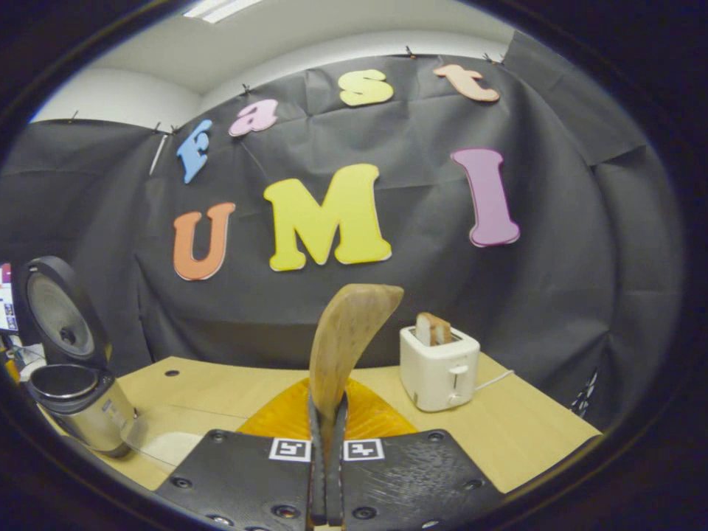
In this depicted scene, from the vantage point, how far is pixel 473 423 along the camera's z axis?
12.37 inches

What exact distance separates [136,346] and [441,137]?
1.469 m

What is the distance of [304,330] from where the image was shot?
25.81 inches

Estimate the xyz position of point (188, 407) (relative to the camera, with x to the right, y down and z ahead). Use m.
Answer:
(-0.385, 0.378, 0.376)

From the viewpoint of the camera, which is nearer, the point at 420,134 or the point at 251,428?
the point at 251,428

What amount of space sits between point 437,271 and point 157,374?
3.111ft

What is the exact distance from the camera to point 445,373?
393 millimetres

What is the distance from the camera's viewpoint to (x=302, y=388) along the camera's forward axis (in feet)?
0.367

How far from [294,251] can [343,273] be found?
0.511 feet

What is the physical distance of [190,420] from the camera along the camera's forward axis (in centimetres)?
32.5

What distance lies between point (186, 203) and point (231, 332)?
59.5 centimetres

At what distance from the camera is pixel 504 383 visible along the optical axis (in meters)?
0.429

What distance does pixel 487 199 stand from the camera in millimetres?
560

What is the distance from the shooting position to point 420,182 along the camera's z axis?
60.1 centimetres

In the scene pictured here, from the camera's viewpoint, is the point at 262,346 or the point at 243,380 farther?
the point at 262,346

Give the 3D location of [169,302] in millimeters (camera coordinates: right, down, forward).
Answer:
(-706, 144, 730)

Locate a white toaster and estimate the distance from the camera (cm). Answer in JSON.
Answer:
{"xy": [440, 367], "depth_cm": 39.4}

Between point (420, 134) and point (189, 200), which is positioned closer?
point (420, 134)

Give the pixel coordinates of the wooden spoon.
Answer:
(346,335)
